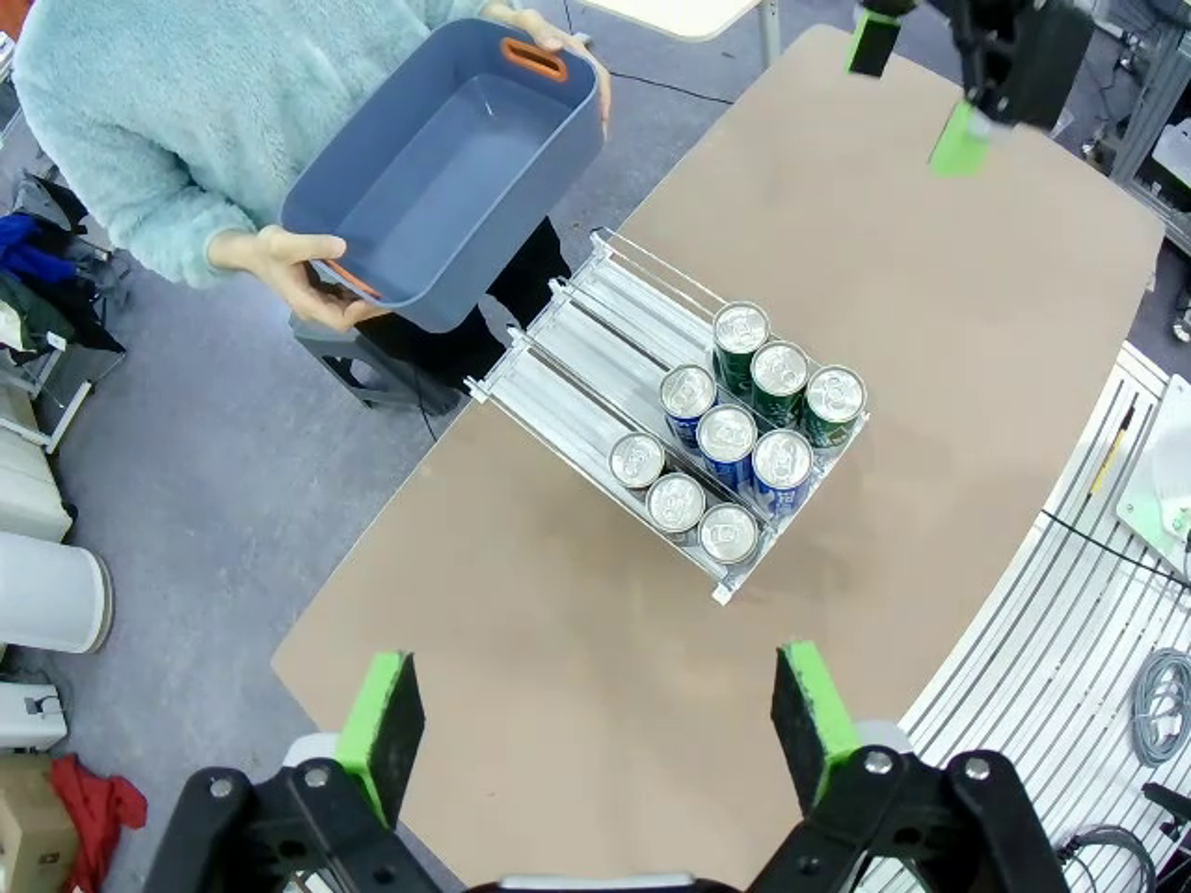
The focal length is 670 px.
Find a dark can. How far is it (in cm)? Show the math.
Location: (689, 386)
Edges: (659, 393), (705, 411)
Size in the image = √((705 − 659)² + (411 − 393)²) = 49 px
Physical size ≈ 4.4 cm
Depth = focal length × physical size ÷ size in the image = 670 × 4.4 ÷ 49 = 60.2 cm
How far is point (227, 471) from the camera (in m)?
1.920
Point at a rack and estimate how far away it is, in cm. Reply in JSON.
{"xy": [577, 380], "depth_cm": 75.9}
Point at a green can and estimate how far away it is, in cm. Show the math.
Location: (778, 367)
Edges: (753, 375), (803, 391)
Size in the image = √((803 − 753)² + (391 − 375)²) = 52 px
Physical size ≈ 4.5 cm
Depth = focal length × physical size ÷ size in the image = 670 × 4.5 ÷ 52 = 58.0 cm
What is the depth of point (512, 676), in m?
0.692
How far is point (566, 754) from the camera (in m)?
0.657
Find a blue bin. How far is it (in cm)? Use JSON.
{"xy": [469, 144], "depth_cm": 62.9}
